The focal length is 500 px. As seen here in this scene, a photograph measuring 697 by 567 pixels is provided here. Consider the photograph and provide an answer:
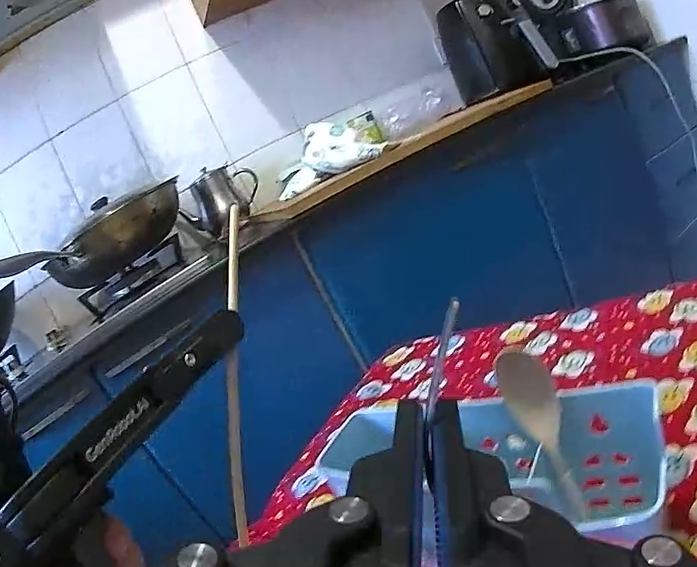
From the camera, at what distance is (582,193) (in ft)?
3.188

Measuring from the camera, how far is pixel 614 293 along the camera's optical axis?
1043 mm

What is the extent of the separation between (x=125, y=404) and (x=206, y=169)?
3.443 ft

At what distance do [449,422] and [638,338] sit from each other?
375mm

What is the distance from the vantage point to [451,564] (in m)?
0.068

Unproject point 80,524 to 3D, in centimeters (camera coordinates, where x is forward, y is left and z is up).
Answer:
(13.3, 9.3, -7.8)

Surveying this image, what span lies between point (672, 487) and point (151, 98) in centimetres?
127.7

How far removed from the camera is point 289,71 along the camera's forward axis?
123.1cm

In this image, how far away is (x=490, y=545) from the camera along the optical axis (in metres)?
0.071

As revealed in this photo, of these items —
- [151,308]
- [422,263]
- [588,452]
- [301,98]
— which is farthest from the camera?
[301,98]

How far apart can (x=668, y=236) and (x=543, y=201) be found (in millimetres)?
485

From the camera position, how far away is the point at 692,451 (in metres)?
0.252

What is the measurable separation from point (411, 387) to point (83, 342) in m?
0.487

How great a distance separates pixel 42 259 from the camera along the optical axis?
2.286ft

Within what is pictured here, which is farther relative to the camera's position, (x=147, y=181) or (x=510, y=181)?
(x=147, y=181)

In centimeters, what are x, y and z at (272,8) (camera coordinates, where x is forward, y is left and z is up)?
(119.2, 23.2, 74.7)

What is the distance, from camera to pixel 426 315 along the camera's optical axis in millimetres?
859

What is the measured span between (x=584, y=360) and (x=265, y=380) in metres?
0.506

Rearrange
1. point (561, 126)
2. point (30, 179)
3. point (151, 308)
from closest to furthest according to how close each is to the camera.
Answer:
point (151, 308)
point (561, 126)
point (30, 179)

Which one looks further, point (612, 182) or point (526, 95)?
point (612, 182)

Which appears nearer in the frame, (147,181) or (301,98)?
(147,181)

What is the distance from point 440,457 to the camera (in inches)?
3.67

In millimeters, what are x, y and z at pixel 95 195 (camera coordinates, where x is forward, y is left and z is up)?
(1094, 635, 214)
